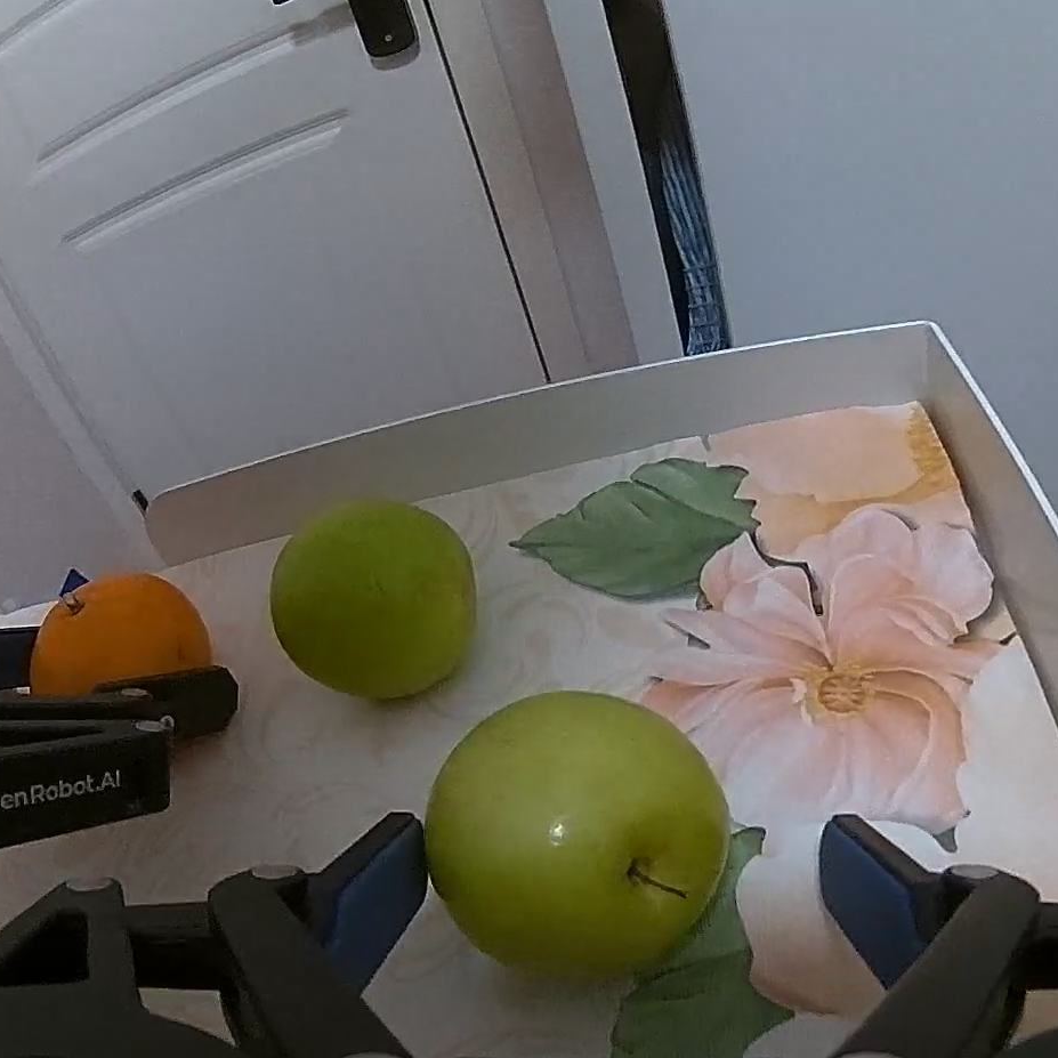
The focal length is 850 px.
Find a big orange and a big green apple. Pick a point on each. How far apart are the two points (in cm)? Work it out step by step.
Big orange: at (114, 629), depth ≈ 20.4 cm
Big green apple: at (578, 820), depth ≈ 11.7 cm
Gap in the image plane ≈ 13.5 cm
Depth gap = 20.4 − 11.7 = 8.7 cm
Straight-line distance = √(gap in the image plane² + depth gap²) = √(13.5² + 8.7²) = 16.1 cm
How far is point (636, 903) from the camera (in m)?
0.12
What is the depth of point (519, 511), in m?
0.25
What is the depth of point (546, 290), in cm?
107.6
